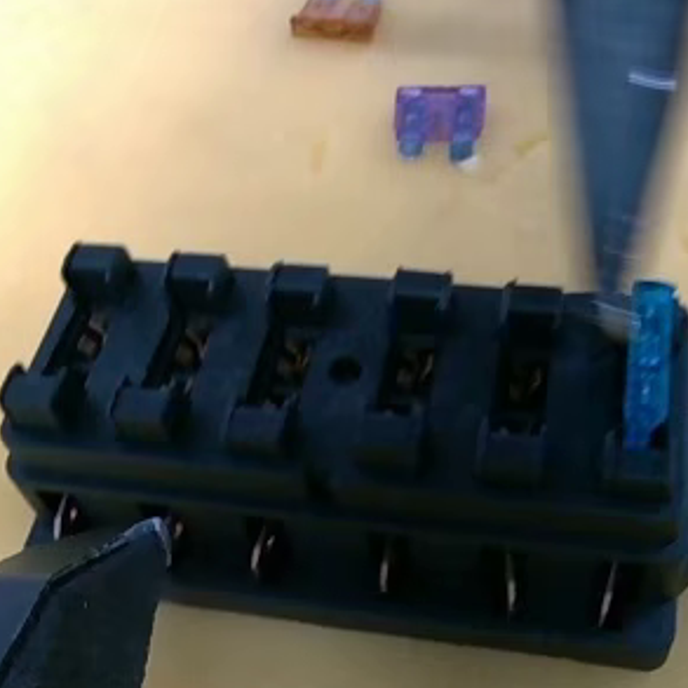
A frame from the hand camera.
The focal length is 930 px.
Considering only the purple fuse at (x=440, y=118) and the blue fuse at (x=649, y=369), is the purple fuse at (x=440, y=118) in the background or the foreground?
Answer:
the background
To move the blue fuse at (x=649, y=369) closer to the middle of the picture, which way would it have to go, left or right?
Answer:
left
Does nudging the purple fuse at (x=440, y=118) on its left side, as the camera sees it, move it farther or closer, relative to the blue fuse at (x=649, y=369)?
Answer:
closer
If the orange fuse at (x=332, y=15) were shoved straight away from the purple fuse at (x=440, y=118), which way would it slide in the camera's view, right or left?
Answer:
left
